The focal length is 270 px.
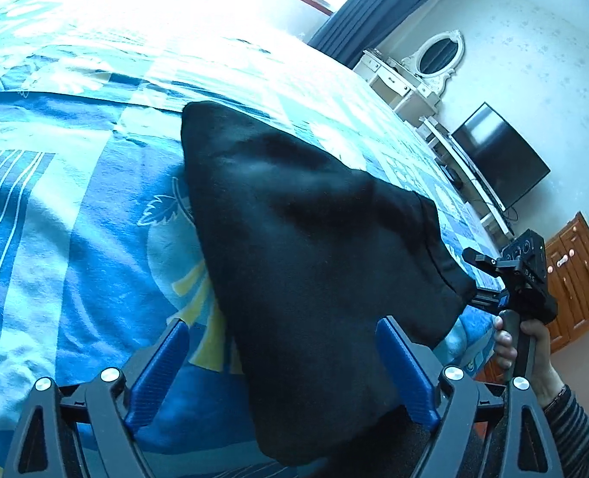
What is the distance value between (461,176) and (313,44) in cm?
214.5

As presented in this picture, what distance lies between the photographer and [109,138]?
6.88 inches

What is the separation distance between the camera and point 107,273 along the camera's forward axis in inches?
4.75

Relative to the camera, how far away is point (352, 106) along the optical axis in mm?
716

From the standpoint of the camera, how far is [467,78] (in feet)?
6.21

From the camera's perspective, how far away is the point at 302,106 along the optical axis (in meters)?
0.46

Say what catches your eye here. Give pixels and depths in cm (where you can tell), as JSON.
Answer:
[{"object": "blue patterned bedcover", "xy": [68, 229], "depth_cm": 11.6}, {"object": "oval mirror", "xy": [437, 56]}, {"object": "wooden cabinet", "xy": [579, 272]}, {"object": "striped sleeve", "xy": [584, 435]}, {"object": "dark television screen", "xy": [498, 156], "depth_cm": 154.1}]

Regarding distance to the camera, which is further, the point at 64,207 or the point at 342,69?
the point at 342,69

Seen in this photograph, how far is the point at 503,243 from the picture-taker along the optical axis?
150.2cm

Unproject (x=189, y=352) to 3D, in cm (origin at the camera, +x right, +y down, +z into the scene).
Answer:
(-5.5, 6.0, 12.2)

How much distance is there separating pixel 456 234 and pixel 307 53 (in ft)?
3.24

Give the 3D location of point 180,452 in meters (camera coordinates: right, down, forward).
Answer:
(-0.058, 0.110, 0.094)

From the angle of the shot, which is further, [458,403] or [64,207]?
[64,207]

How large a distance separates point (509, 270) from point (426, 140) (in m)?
2.28

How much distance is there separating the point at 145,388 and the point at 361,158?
0.46 metres

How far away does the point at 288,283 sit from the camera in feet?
0.50

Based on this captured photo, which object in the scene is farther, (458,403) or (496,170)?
(496,170)

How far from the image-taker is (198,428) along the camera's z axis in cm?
10.4
